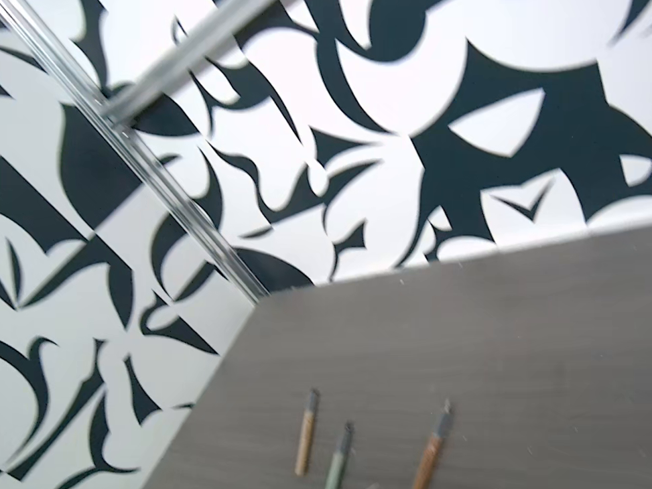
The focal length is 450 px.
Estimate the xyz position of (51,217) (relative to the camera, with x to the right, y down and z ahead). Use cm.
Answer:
(-42.4, -3.4, 75.9)

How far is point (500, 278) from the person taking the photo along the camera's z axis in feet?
1.852

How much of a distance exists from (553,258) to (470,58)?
243 mm

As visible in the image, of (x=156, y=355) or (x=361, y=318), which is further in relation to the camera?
(x=156, y=355)

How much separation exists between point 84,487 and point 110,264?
0.336 m

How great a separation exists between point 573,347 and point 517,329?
6.8cm

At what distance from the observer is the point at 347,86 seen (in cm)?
61.2

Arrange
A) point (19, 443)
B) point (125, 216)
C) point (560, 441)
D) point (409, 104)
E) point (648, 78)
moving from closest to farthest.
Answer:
point (560, 441), point (648, 78), point (409, 104), point (19, 443), point (125, 216)

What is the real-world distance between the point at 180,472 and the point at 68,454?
0.183 m

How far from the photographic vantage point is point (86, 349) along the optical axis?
755mm

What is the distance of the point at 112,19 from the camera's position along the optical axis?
0.713 metres

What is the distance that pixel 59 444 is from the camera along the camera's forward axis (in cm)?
70.1

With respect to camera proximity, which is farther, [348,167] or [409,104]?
[348,167]

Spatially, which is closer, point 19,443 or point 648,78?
point 648,78

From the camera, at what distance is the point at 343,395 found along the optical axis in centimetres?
57.8

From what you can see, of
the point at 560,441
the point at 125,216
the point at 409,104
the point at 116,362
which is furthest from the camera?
the point at 125,216

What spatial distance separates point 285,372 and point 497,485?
393mm

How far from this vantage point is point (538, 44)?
1.572 ft

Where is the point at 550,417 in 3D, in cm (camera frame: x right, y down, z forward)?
(20.9, 15.1, 38.6)

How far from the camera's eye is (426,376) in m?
0.518

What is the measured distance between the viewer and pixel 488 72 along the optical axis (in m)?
0.518

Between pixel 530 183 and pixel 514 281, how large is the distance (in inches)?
4.79

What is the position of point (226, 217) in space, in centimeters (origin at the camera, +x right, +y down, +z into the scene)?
(-18.7, -4.3, 89.3)
